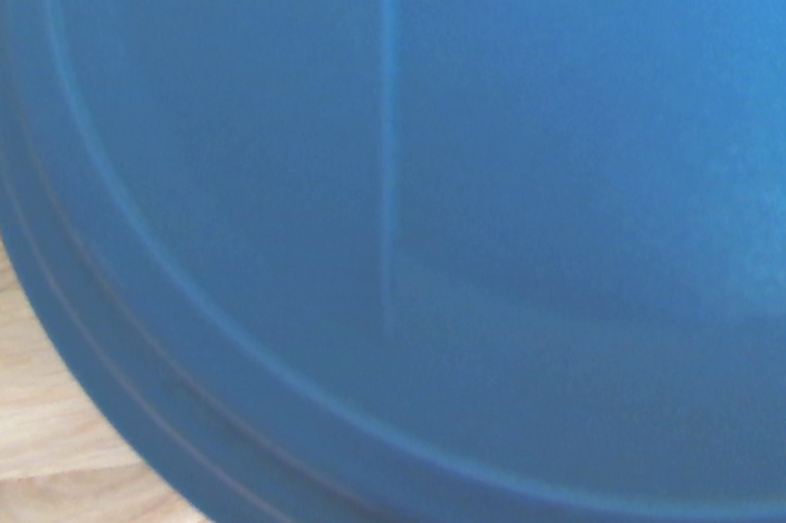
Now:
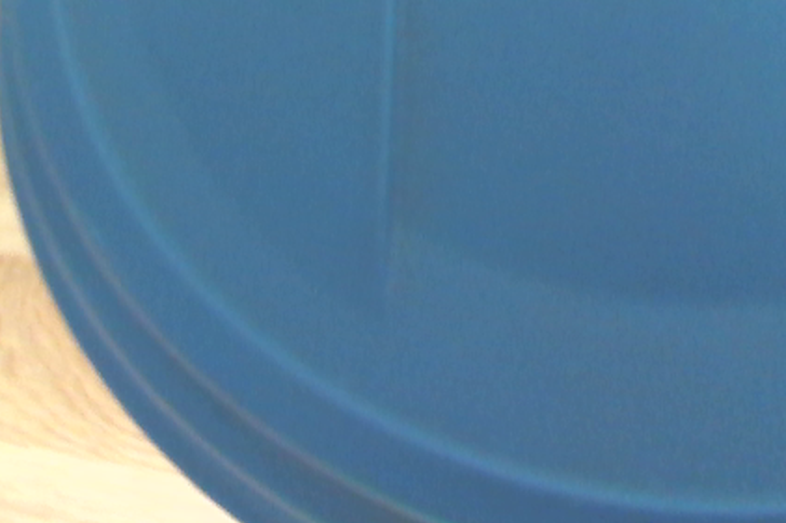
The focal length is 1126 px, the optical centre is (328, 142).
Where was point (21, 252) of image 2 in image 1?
out of view
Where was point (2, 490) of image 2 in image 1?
out of view
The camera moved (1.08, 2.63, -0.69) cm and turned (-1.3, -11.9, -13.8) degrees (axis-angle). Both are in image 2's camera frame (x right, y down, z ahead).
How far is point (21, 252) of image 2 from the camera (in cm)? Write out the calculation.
In image 1: out of view, so can't triangulate
Depth by eye ≈ 32.5 cm
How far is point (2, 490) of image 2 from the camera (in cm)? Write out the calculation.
In image 1: out of view, so can't triangulate
Depth by eye ≈ 30.1 cm
